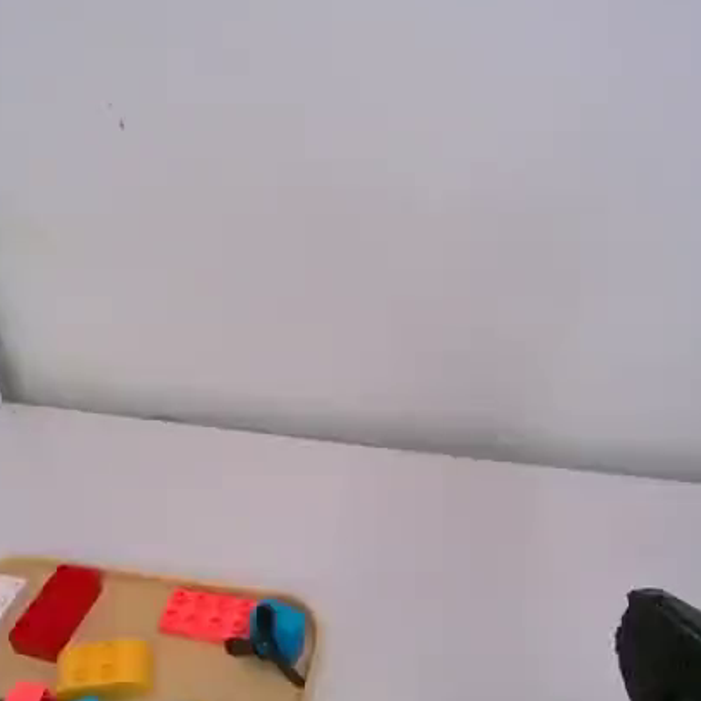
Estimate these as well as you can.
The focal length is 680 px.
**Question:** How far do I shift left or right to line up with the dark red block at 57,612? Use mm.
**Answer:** In the left-right direction, the dark red block at 57,612 is displaced from the claw by 161 mm to the left.

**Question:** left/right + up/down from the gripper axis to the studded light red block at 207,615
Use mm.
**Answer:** The alignment correction needed for the studded light red block at 207,615 in the gripper's frame is 58 mm to the left and 271 mm down.

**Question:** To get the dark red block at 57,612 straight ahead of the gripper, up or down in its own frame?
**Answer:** In the gripper's own frame, the vertical direction toward the dark red block at 57,612 is down.

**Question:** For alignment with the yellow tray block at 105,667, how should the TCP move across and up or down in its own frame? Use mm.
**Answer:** The in-plane displacement from the gripper axis to the yellow tray block at 105,667 amounts to 117 mm to the left and 271 mm down.

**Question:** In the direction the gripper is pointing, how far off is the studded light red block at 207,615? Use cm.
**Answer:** The gripper's remaining advance to be level with the studded light red block at 207,615 is 27.3 cm.

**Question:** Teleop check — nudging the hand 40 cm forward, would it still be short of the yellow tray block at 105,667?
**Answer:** no

